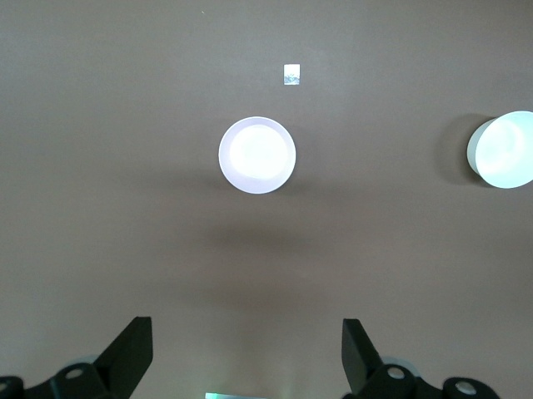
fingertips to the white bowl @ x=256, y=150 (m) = 0.396
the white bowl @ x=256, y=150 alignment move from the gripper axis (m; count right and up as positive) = (-0.012, 0.117)
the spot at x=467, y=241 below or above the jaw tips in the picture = above
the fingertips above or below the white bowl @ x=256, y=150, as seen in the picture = below
